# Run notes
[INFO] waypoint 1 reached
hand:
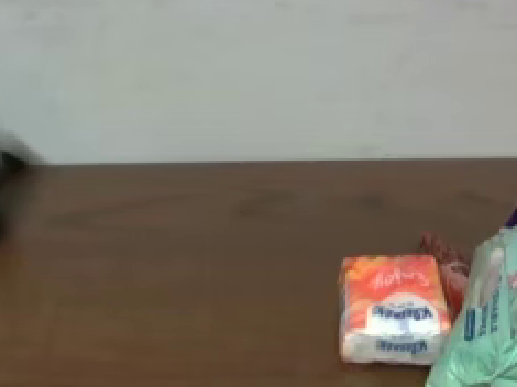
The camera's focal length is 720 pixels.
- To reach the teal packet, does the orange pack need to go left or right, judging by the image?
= right
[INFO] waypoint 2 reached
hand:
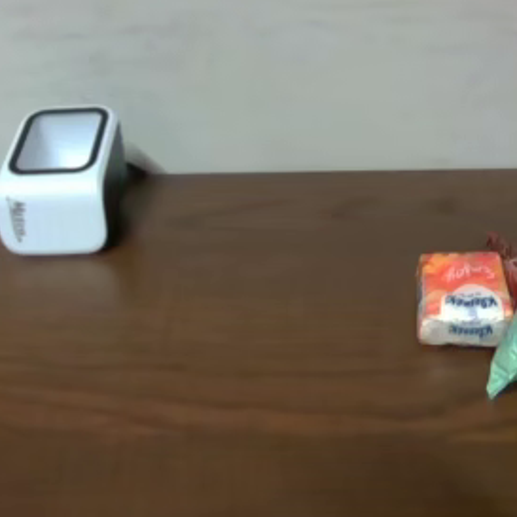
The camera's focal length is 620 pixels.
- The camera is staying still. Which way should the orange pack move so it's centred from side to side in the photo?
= left
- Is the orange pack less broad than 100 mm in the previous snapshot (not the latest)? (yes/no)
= Yes.
